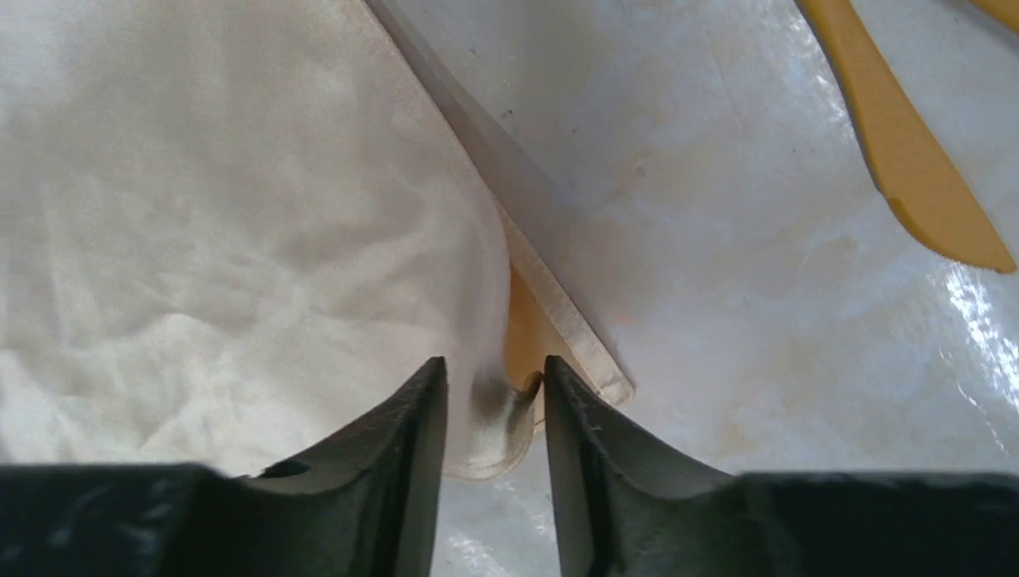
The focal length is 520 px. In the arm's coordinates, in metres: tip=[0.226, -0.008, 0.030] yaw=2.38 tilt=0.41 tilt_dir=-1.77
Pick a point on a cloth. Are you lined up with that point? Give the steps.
Cloth: at (252, 239)
Where the gripper would land: (508, 331)
Gap right in the image ≈ -0.086 m
Gap up in the image ≈ 0.022 m
Image right, in the arm's axes = (cos(yaw), sin(yaw)) = (cos(2.38), sin(2.38)) = (-0.724, 0.690)
Image up, in the arm's axes = (-sin(yaw), cos(yaw)) = (-0.690, -0.724)
Move = gap right × image right + gap up × image up = -0.086 × (-0.724, 0.690) + 0.022 × (-0.690, -0.724) = (0.047, -0.075) m
Target = tip + move = (0.226, -0.008) + (0.047, -0.075) = (0.273, -0.083) m
Length of the move = √(0.047² + (-0.075)²) = 0.089 m
Lined up (within 0.02 m)? 0.089 ≥ 0.02, so no
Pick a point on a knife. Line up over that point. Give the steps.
Knife: at (918, 179)
Where the gripper would land: (508, 331)
Gap right in the image ≈ 0.098 m
Gap up in the image ≈ 0.056 m
Image right, in the arm's axes = (cos(yaw), sin(yaw)) = (cos(2.38), sin(2.38)) = (-0.724, 0.690)
Image up, in the arm's axes = (-sin(yaw), cos(yaw)) = (-0.690, -0.724)
Move = gap right × image right + gap up × image up = 0.098 × (-0.724, 0.690) + 0.056 × (-0.690, -0.724) = (-0.110, 0.027) m
Target = tip + move = (0.226, -0.008) + (-0.110, 0.027) = (0.116, 0.019) m
Length of the move = √((-0.110)² + 0.027²) = 0.113 m
Lined up already (within 0.02 m)? 0.113 ≥ 0.02, so no
